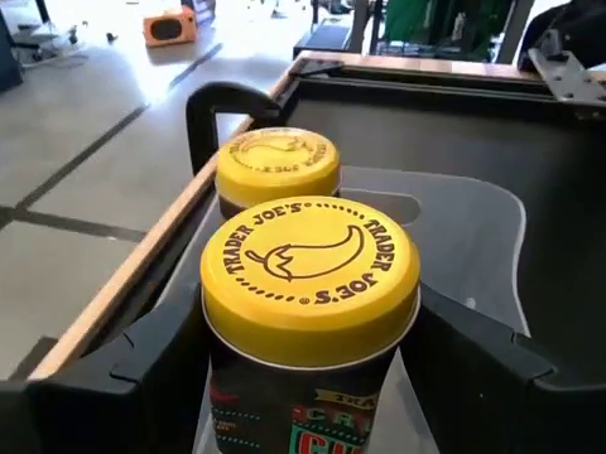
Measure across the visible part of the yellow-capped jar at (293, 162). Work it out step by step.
Actual span ≈ 4.7 cm
Edges: (215, 179), (338, 153)
Span in pixels = sqrt((338 - 215)^2 + (179 - 153)^2) = 126 px
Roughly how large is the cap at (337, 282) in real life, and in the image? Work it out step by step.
Actual span ≈ 4.4 cm
Edges: (202, 282), (417, 282)
Span in pixels = 417 - 202 = 215 px
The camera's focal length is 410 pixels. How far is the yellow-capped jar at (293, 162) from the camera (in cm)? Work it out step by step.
Distance from the camera = focal length * actual span / span in pixels = 410 * 4.7 / 126 = 15.3 cm
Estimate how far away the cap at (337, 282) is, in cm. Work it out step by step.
Distance from the camera = focal length * actual span / span in pixels = 410 * 4.4 / 215 = 8.4 cm
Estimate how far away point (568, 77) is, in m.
0.473
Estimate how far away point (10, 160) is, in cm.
205.9
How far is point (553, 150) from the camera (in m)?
0.380
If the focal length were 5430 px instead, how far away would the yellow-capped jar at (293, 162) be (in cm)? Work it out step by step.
Distance from the camera = focal length * actual span / span in pixels = 5430 * 4.7 / 126 = 202.5 cm
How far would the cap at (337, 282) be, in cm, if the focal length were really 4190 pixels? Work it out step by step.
Distance from the camera = focal length * actual span / span in pixels = 4190 * 4.4 / 215 = 85.7 cm
